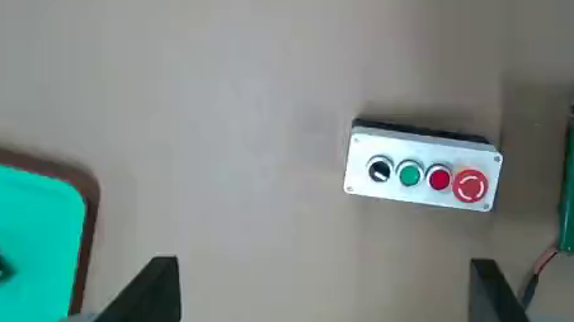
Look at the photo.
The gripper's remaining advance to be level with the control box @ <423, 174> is 38.8 cm.
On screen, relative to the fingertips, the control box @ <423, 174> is higher.
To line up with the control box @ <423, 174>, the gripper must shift right.
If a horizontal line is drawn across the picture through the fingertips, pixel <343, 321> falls below it.
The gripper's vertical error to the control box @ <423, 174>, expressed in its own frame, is 7.4 cm down.
